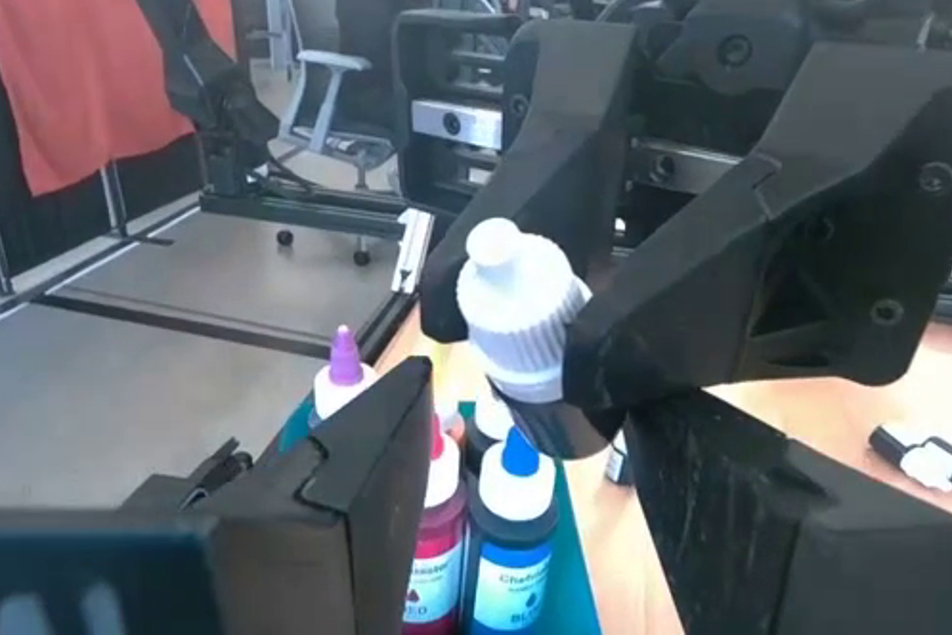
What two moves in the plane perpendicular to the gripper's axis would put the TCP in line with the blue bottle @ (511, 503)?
0.3 cm to the right / 9.5 cm down

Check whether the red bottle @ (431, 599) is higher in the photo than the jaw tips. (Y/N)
N

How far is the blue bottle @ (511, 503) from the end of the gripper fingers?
12.8 cm

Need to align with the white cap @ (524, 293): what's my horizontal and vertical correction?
0.3 cm to the left / 2.4 cm up

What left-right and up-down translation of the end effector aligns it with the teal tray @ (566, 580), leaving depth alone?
2.6 cm to the right / 13.6 cm down

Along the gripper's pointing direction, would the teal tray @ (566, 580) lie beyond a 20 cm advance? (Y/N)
N

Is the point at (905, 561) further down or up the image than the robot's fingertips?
Down

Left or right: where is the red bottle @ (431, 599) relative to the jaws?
Left

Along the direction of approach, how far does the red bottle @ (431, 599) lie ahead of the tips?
8.7 cm

